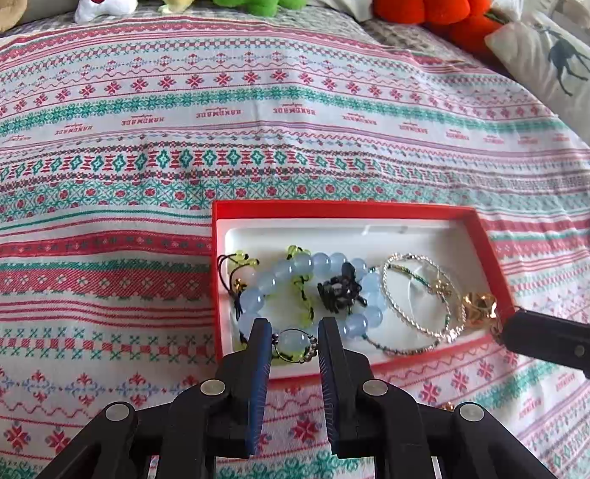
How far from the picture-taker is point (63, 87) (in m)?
0.230

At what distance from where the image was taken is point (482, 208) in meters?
0.290

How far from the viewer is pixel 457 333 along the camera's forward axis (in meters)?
0.170

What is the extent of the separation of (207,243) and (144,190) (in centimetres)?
6.1

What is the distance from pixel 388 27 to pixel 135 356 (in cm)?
76.9

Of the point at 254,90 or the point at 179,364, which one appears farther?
the point at 254,90

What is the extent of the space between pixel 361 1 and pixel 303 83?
48.9cm

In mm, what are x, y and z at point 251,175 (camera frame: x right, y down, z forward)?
(-33, -49, 230)

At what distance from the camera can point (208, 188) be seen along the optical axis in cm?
21.8

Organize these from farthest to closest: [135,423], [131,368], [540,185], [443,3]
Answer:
[443,3] > [540,185] > [131,368] > [135,423]

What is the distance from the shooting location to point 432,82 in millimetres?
370

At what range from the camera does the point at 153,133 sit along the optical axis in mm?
233

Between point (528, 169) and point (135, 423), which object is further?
point (528, 169)

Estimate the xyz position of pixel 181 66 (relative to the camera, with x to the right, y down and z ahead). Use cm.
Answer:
(-11.8, -17.9, 27.1)

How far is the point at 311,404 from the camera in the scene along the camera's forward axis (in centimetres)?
16.5

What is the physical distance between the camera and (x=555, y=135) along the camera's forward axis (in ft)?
1.116

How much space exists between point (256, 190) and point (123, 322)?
13.0 centimetres

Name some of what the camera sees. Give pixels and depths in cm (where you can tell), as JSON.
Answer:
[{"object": "pale bead charm", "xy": [292, 341], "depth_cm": 14.2}, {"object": "blue bead bracelet", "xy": [310, 266]}, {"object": "patterned bedspread", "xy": [255, 126], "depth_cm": 26.1}]
